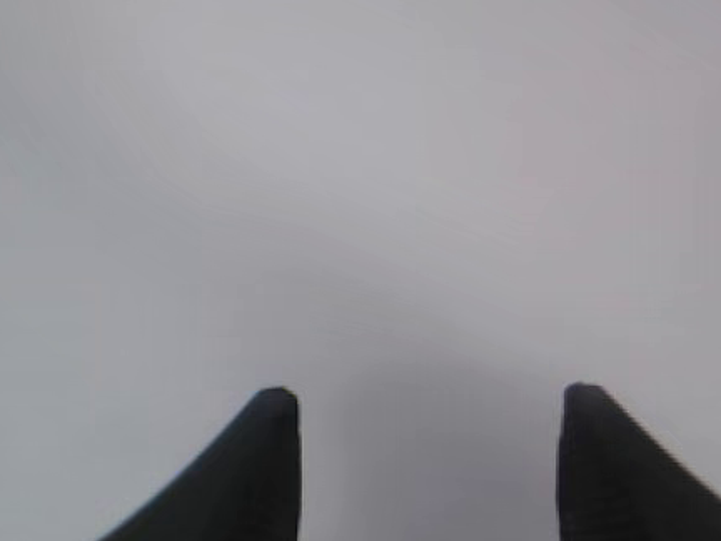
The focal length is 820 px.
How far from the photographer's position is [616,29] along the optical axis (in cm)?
27.9

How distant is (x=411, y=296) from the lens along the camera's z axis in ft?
0.94

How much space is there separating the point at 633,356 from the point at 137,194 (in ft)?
0.59

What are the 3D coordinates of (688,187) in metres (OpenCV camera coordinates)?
(0.116, -0.029, 0.284)

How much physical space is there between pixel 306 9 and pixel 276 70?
0.02 meters

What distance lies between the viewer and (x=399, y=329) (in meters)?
0.29

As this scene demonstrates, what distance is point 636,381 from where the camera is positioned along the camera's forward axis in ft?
0.95

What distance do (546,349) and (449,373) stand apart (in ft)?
0.12

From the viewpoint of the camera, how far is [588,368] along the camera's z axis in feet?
0.95

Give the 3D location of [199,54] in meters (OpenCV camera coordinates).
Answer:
(-0.054, -0.072, 0.277)

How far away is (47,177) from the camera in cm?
27.9

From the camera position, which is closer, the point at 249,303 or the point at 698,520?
the point at 698,520

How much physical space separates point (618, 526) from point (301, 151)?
207 millimetres

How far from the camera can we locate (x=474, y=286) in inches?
11.23

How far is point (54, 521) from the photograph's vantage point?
0.29m

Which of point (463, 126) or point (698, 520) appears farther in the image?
point (463, 126)

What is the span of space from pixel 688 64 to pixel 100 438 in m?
0.24

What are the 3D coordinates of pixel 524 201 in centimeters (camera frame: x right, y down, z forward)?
(5.7, -2.4, 28.3)

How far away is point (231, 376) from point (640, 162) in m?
0.16

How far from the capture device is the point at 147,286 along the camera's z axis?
28.3 centimetres
